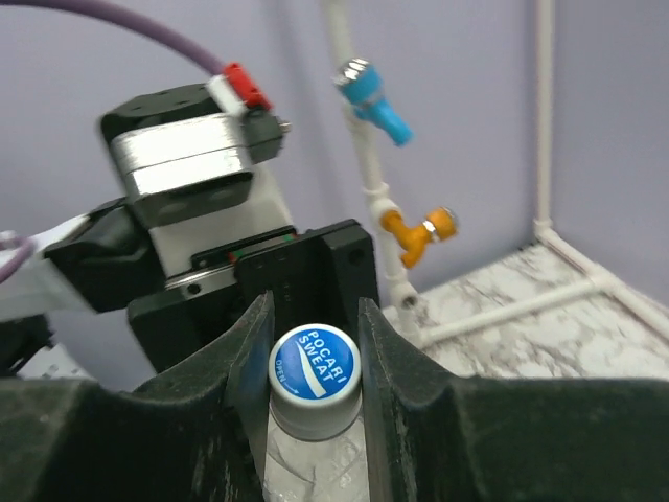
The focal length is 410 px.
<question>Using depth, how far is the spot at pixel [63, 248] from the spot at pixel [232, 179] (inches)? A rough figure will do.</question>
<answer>I'd say 7 in.</answer>
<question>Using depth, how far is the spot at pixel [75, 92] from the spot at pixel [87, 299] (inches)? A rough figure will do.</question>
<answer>I'd say 16 in.</answer>
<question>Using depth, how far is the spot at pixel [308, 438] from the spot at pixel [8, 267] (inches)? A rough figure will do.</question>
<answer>I'd say 11 in.</answer>
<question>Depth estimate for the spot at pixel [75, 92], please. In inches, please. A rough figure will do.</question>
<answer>Its depth is about 21 in.</answer>
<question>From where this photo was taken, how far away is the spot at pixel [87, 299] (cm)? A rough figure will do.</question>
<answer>It's roughly 27 cm from the lens.</answer>
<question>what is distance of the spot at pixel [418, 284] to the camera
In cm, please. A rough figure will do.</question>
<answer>Estimated at 87 cm.</answer>
